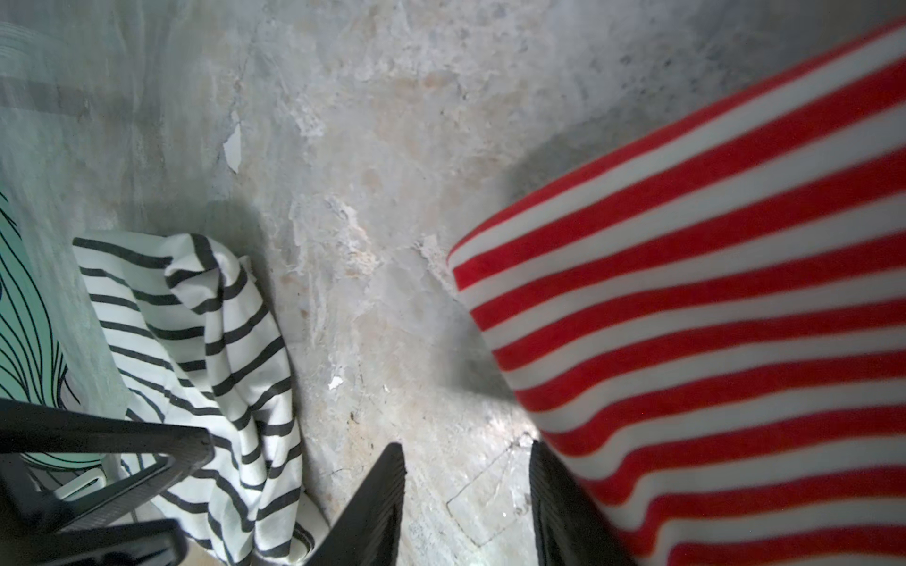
the striped cloth at x=725, y=303 position wrt fingertips: 5.0 cm to the right, 5.7 cm up, 1.1 cm back.
